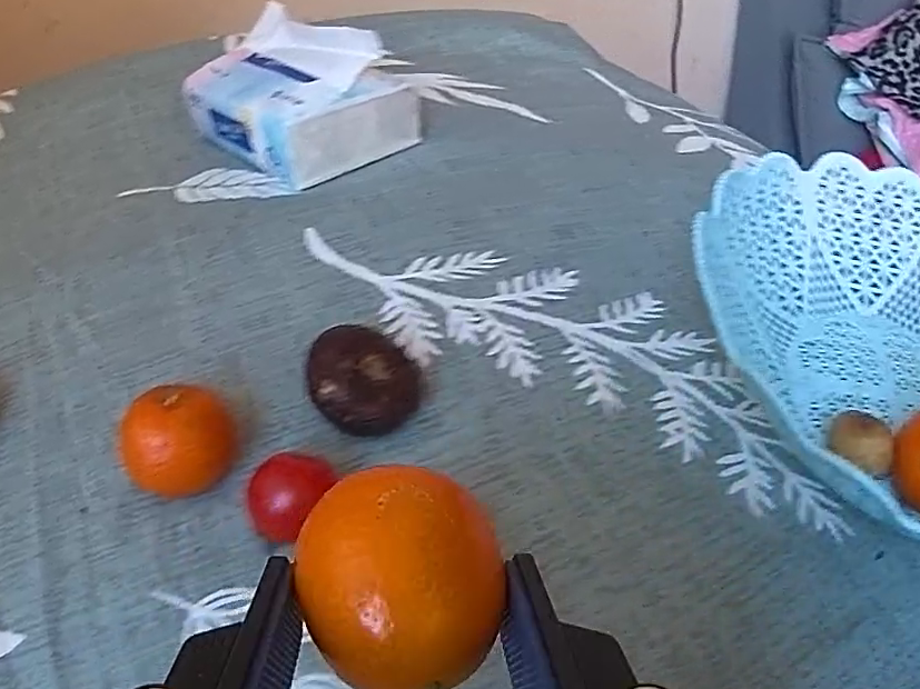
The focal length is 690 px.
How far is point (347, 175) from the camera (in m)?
0.368
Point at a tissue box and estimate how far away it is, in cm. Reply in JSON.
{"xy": [249, 105], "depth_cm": 35.0}
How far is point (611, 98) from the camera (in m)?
0.447
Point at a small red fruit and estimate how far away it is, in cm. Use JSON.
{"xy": [286, 487], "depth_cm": 19.9}
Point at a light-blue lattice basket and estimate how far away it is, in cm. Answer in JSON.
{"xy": [849, 290], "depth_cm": 27.5}
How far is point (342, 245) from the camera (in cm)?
31.9
